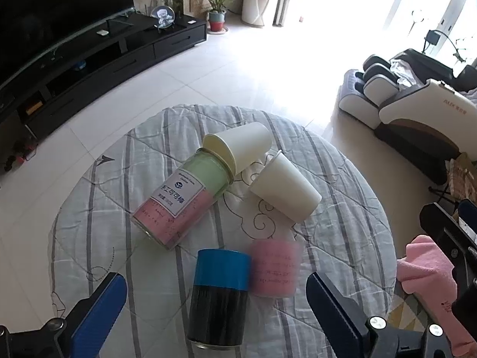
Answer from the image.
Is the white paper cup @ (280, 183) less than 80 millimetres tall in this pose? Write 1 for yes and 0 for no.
1

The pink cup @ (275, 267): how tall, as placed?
~55 millimetres.

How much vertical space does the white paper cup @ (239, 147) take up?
~70 millimetres.

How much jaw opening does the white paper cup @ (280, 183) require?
~59 millimetres.

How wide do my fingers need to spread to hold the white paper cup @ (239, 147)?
~59 millimetres.

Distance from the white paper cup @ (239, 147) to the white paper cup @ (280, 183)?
~75 millimetres.

